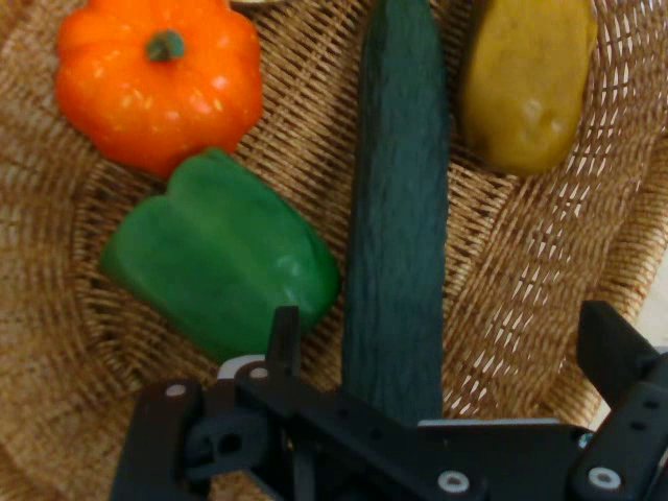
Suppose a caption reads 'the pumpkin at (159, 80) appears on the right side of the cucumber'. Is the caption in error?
yes
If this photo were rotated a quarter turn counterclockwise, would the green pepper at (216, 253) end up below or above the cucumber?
below
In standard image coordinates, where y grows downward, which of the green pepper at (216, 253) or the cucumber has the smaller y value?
the green pepper
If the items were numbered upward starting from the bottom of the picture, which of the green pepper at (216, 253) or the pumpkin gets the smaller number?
the green pepper
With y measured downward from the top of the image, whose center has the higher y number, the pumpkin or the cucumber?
the cucumber
